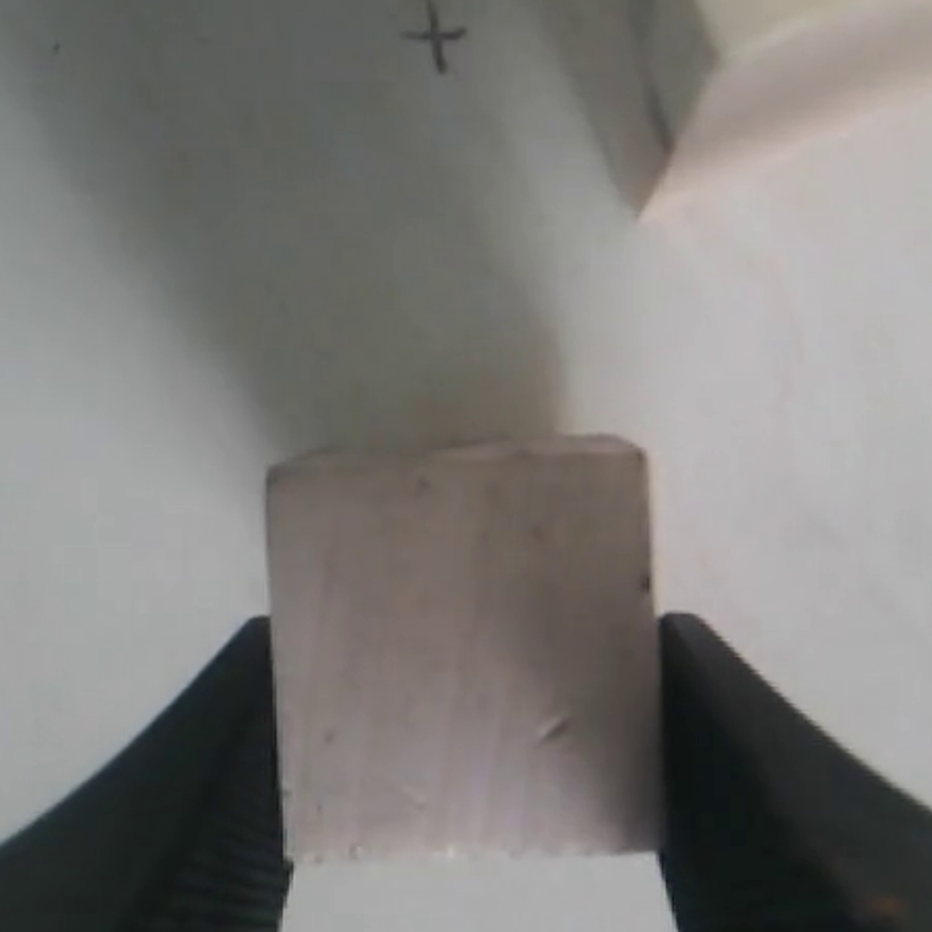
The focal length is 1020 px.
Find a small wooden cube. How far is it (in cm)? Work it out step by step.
Pixel: (460, 593)
Endpoints: (455, 449), (477, 854)
Size in the image = sqrt((477 - 455)**2 + (854 - 449)**2) = 406 px
Real size ~ 3.7 cm
Distance from the camera = focal length * real size / size in the image = 1020 * 3.7 / 406 = 9.3 cm
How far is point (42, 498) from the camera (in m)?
0.159
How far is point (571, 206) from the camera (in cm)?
14.8
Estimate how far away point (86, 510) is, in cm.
15.8
